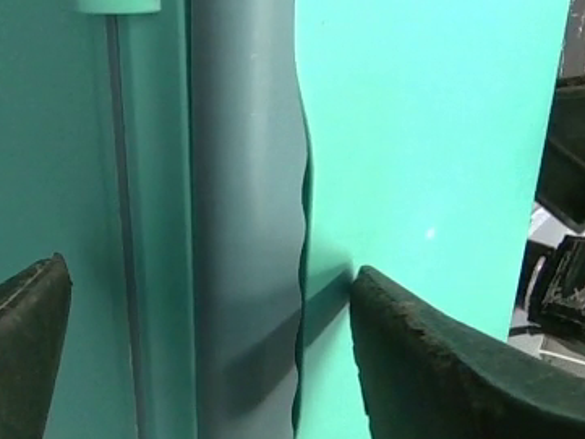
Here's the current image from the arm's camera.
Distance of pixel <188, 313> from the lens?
12.6 centimetres

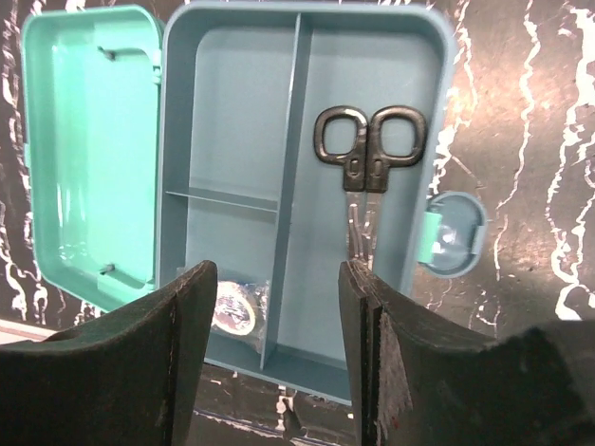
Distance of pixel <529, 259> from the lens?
29.2 centimetres

